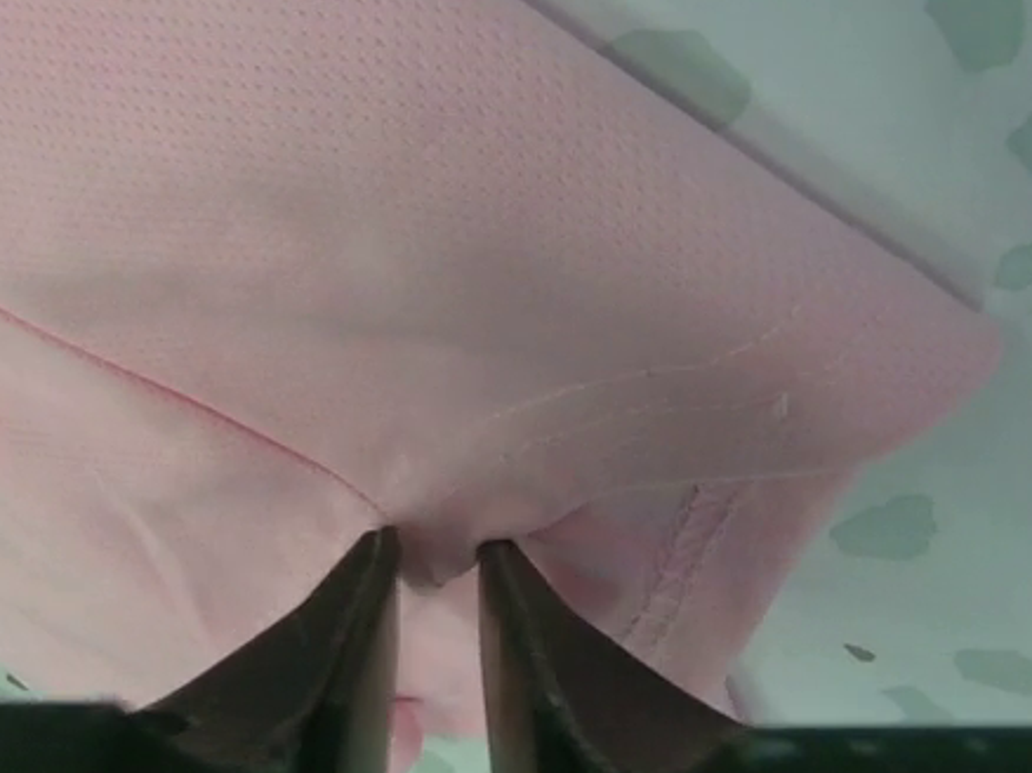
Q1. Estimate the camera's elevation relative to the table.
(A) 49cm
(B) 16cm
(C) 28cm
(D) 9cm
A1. (D) 9cm

